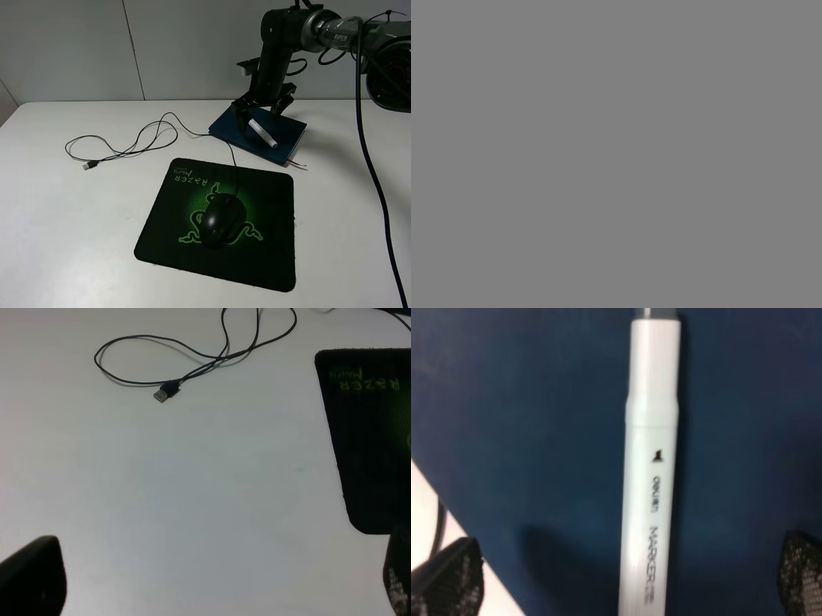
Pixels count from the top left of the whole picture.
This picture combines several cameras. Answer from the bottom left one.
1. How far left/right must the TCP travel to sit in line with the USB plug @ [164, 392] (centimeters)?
left: 5.4 centimeters
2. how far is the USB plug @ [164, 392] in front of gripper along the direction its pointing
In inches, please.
about 13.8 inches
